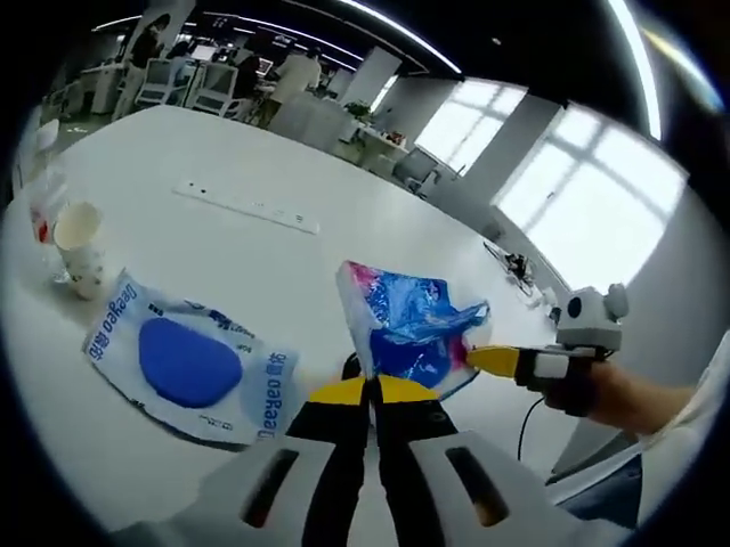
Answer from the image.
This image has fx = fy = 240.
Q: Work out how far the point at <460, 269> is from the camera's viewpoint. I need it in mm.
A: 718mm.
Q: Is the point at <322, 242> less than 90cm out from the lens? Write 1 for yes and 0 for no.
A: 1
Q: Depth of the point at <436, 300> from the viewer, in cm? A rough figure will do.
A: 18cm.
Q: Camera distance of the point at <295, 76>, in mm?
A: 1750mm.
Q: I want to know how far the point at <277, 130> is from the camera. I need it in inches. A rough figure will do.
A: 48in.
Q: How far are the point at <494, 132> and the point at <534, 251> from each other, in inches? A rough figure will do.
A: 70in.
